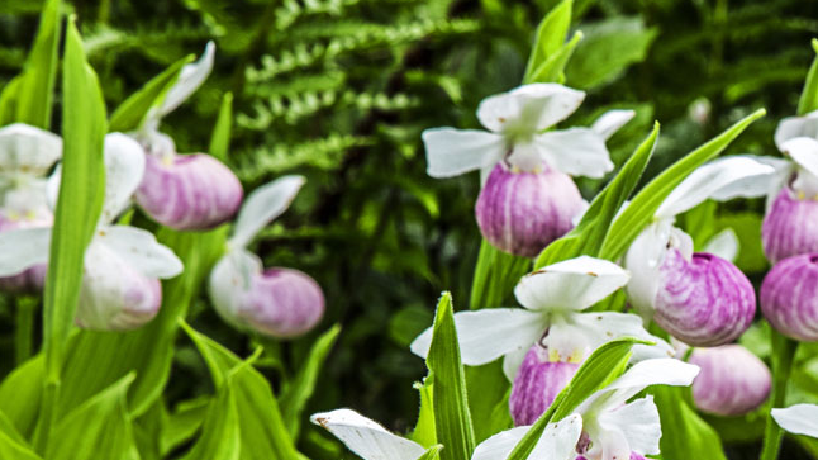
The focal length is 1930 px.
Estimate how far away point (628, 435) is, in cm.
60.8
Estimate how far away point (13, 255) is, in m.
0.844
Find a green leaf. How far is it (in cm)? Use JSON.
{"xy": [72, 202], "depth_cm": 81.0}
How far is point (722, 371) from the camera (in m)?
0.818
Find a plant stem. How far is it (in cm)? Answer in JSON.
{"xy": [770, 450], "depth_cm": 77.8}
